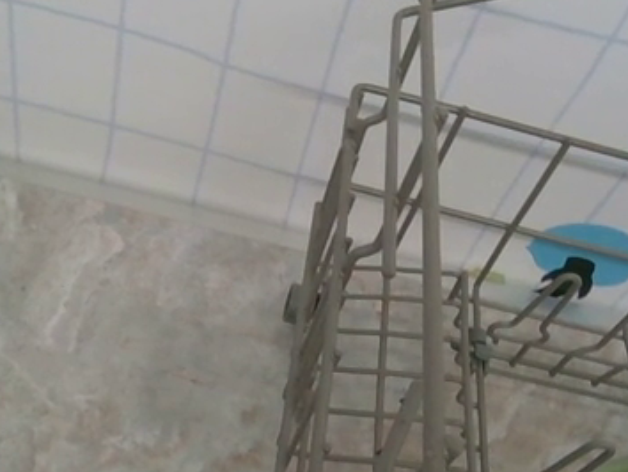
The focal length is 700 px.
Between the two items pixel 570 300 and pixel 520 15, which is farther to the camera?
pixel 570 300

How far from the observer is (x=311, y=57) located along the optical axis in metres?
0.473

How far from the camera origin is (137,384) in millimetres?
407

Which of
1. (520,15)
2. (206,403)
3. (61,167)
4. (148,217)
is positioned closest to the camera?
(206,403)

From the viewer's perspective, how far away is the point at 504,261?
1.868 feet

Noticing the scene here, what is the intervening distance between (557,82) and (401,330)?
188 millimetres

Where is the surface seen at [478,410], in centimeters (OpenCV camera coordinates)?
(10.6, 11.4, 45.2)

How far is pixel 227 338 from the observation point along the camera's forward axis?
45.0 centimetres

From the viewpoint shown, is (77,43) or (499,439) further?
(77,43)

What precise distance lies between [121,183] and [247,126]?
119 mm

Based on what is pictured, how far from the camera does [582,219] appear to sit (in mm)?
538

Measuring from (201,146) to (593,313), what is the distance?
34.2 centimetres

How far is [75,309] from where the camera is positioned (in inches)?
17.19

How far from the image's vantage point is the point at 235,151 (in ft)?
1.729

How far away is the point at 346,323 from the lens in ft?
1.559

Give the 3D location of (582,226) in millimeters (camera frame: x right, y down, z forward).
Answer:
(201, -6, 543)

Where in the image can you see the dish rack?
(394, 419)

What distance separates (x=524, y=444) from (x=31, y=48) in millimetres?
426
